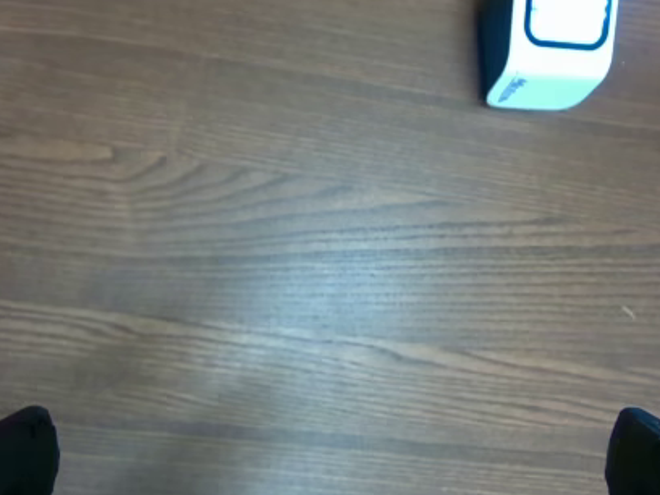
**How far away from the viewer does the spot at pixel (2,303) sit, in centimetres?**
36.4

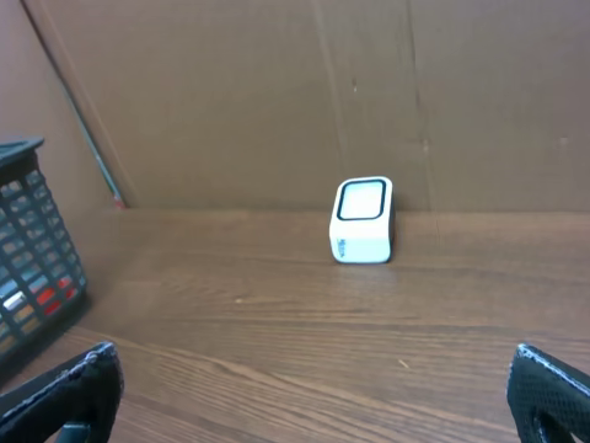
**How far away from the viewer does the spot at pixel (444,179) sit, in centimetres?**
65.7

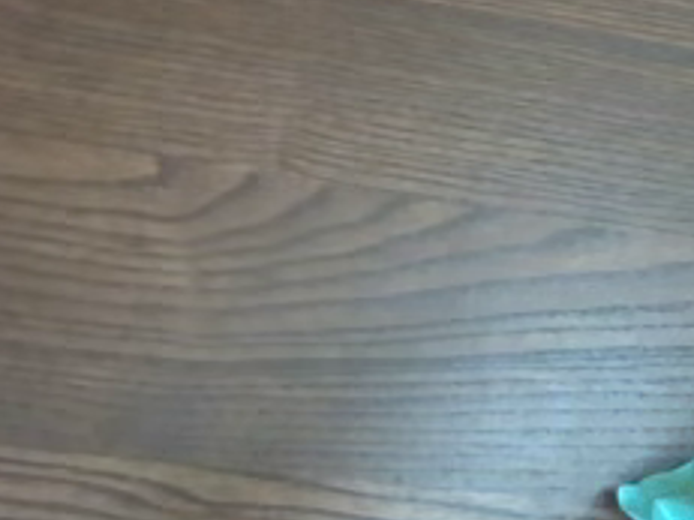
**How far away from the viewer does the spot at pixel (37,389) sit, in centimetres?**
40.5

